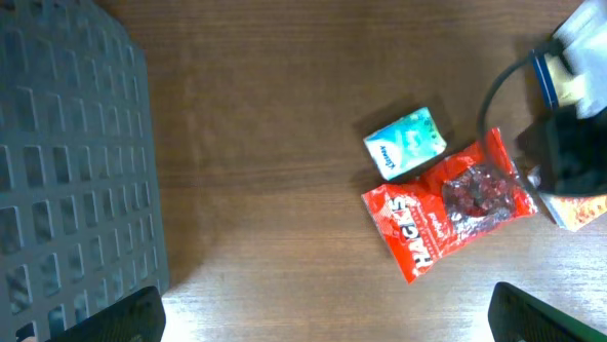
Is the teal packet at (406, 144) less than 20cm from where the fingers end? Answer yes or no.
no
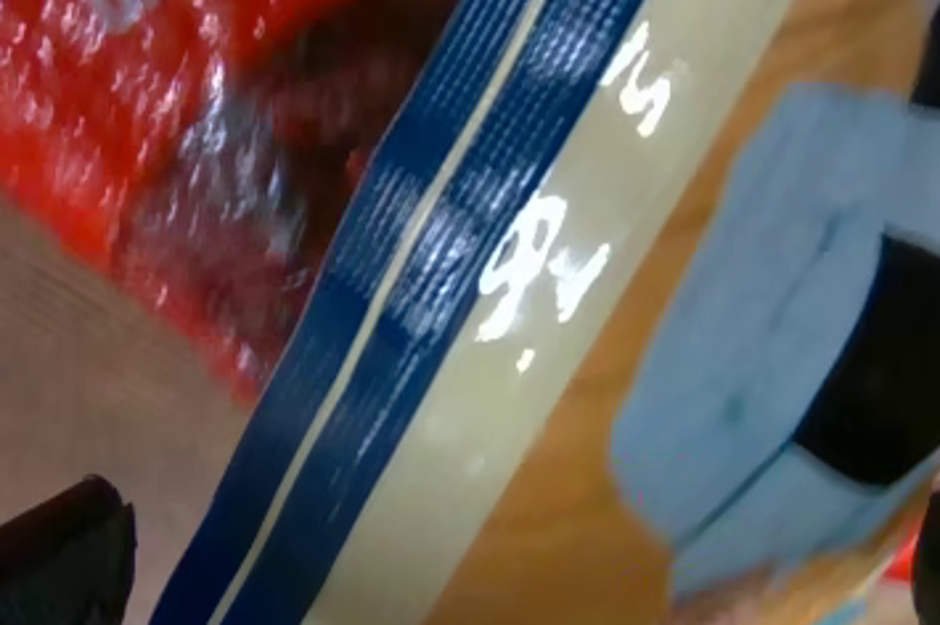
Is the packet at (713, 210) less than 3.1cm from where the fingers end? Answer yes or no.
no
